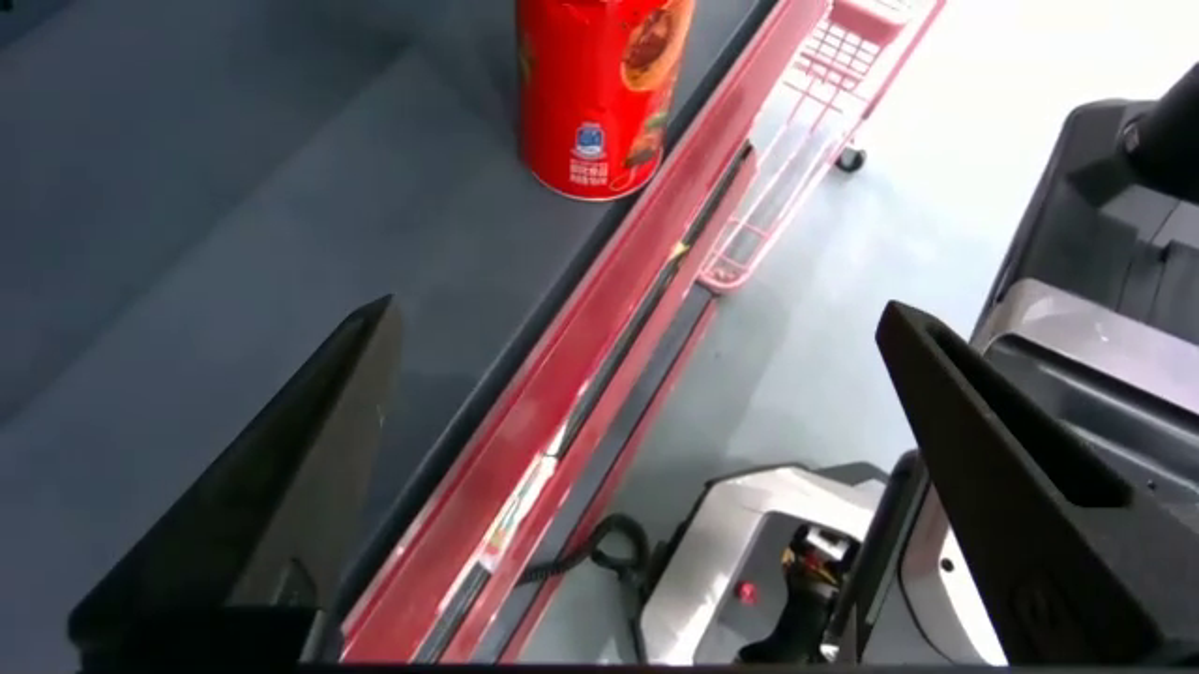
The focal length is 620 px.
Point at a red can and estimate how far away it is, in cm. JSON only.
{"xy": [602, 45], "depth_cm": 20.9}
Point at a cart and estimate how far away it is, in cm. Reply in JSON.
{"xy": [855, 53], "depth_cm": 71.5}
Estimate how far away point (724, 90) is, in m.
0.322
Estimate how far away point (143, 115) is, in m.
0.291
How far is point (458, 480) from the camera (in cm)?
23.0
